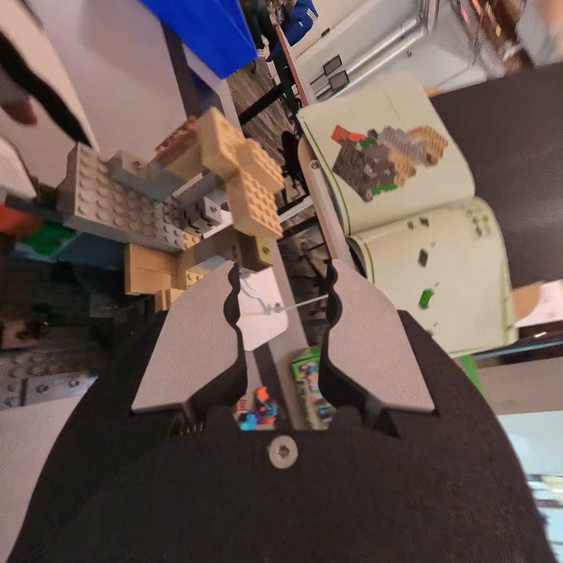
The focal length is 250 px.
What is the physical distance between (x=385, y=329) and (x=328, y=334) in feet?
0.066

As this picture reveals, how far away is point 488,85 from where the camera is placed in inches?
13.43

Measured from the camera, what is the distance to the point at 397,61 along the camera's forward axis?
4139mm

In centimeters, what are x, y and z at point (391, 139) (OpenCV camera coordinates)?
(14.7, -19.0, 32.4)

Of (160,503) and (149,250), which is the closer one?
(160,503)

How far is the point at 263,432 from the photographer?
0.173 ft

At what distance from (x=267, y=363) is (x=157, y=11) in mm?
637

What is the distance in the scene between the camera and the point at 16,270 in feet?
0.547

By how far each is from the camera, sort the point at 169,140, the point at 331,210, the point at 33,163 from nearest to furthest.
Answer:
the point at 169,140 < the point at 33,163 < the point at 331,210

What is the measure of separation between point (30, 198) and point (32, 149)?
5.06 inches

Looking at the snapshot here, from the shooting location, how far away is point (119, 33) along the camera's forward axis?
13.42 inches

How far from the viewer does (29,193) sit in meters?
0.122

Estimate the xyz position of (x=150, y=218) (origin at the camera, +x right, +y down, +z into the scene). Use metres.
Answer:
(-0.085, -0.041, 0.161)

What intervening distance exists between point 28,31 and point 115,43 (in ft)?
1.004

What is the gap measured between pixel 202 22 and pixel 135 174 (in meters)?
0.538

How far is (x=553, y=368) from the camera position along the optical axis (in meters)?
3.792

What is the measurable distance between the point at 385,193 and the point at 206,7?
1.593ft

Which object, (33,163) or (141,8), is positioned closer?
(33,163)

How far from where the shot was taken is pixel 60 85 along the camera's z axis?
0.131m

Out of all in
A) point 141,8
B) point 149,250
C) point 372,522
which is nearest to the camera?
point 372,522

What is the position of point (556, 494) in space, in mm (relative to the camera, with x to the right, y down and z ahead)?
(3681, 2838, 3276)

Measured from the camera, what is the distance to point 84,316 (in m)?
0.191

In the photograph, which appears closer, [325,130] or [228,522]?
[228,522]
